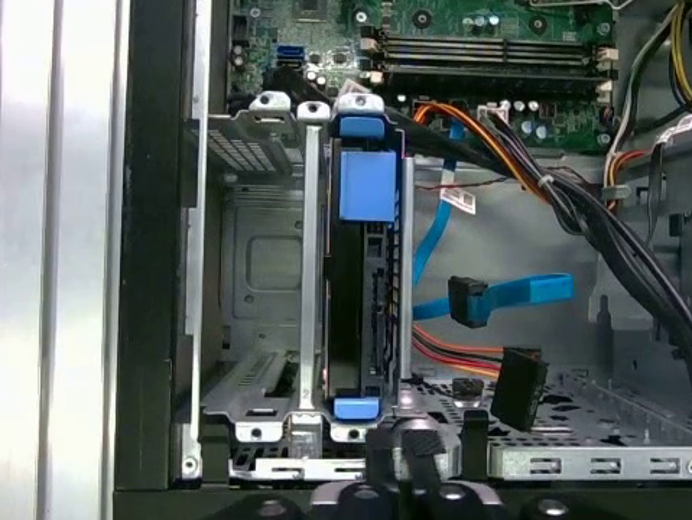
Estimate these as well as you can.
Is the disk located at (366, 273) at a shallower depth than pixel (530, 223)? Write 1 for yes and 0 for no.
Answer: 1
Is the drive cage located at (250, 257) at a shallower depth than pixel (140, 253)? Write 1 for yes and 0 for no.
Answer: 0
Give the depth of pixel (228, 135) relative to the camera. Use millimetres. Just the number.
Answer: 250
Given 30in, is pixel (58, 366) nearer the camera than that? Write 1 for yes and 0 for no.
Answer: 1
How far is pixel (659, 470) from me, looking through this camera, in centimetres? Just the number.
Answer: 20.7
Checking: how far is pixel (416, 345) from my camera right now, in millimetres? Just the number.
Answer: 277
